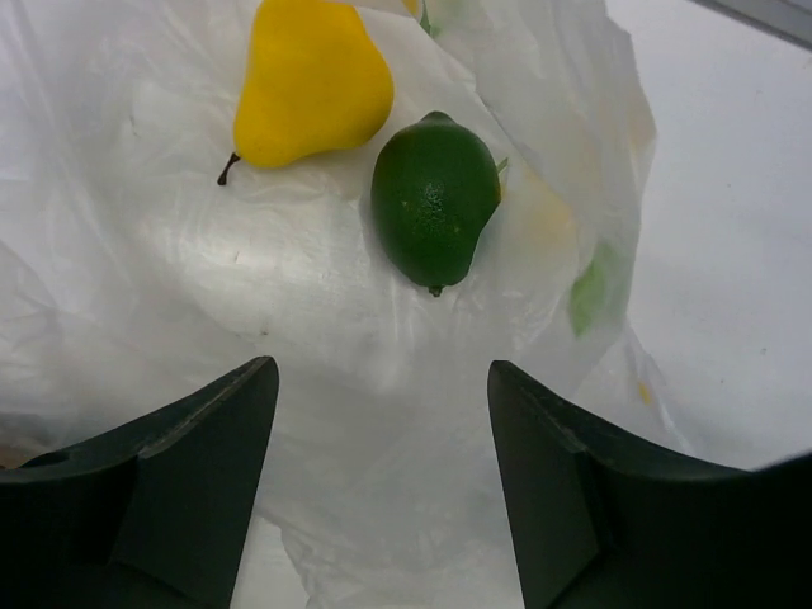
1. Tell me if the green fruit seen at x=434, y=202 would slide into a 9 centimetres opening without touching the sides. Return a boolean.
true
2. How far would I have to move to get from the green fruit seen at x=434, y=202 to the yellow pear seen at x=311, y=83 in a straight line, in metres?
0.077 metres
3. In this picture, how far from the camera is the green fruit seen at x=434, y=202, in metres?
0.230 metres
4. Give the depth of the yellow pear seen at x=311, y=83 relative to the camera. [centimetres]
22.1 centimetres
